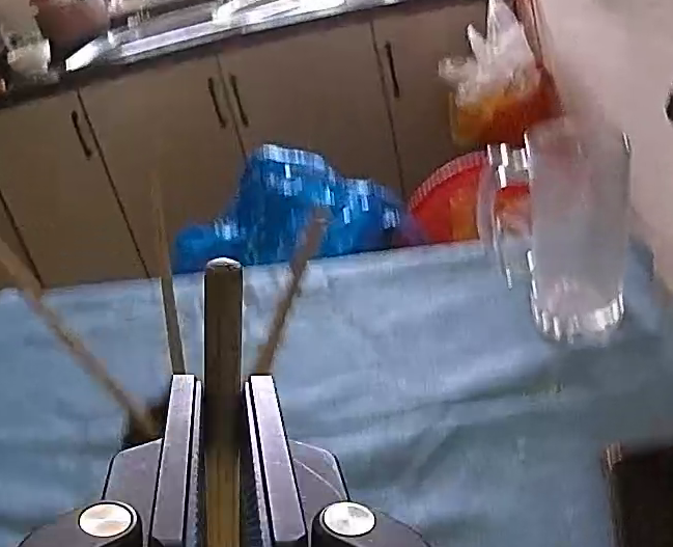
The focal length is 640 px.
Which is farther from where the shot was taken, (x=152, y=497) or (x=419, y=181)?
(x=419, y=181)

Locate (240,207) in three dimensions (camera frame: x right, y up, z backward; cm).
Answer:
(-15.9, 10.9, -104.1)

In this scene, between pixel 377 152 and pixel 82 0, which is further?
pixel 82 0

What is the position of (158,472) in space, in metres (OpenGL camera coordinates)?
(-0.026, -0.030, -0.090)

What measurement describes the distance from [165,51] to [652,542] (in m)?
1.394

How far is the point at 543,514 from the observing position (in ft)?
1.205

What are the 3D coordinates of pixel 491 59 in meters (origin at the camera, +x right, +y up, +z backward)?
(0.306, 0.395, -1.145)

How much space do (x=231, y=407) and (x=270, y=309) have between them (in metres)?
0.474

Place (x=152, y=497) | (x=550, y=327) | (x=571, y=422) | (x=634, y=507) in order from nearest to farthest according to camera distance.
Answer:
1. (x=152, y=497)
2. (x=634, y=507)
3. (x=571, y=422)
4. (x=550, y=327)

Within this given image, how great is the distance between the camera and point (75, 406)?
0.517m

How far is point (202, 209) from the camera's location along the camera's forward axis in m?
1.619

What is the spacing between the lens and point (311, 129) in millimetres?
1491

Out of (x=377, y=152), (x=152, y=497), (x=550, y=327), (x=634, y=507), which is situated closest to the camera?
(x=152, y=497)

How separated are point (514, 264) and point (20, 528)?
47.6cm

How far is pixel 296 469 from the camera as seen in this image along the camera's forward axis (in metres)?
0.095

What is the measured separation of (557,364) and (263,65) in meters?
1.135

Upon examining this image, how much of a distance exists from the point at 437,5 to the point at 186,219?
0.837 metres

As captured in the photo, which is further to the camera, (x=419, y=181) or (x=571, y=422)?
(x=419, y=181)

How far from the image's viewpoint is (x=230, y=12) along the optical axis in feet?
4.979

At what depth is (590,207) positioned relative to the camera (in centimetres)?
43.4

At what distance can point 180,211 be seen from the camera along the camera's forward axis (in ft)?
5.334

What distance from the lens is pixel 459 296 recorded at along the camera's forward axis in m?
0.560

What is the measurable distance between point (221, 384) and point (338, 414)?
1.185 feet
